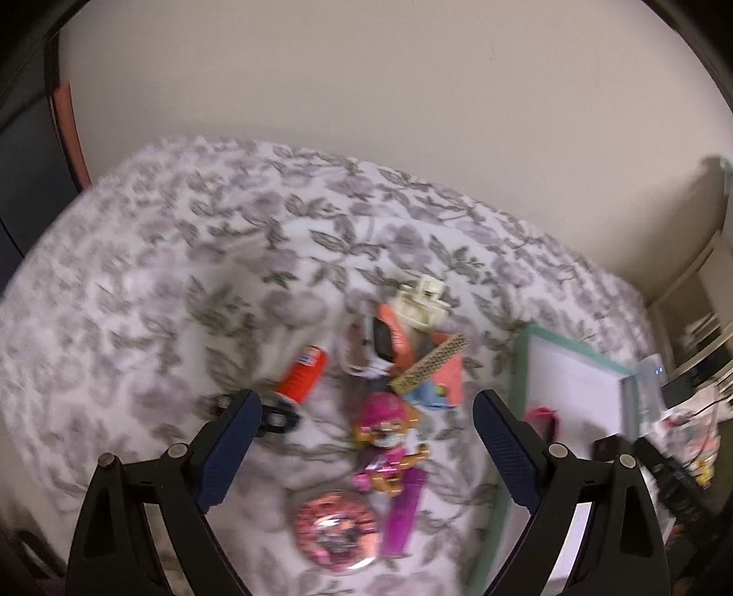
What's the range from the camera to the surface at <508, 142>? I need it in mm. Roughly is fine.
356 mm
What's the z-distance of the surface at <311, 506> from the camera? I need it in mm. Roughly is fine.
165 mm
Nearer to camera: the surface at <509, 298>, or the surface at <303, 397>?
the surface at <303, 397>
distance from camera to the surface at <346, 389>? I need it in mm. Roughly is fine.
241 mm
How far is the surface at <265, 255> from me, looking through this camera? I need it in mm. Roughly is fine.
307 mm
Estimate depth: the surface at <347, 320>. I need it in mm. Roughly is fine.
279 mm
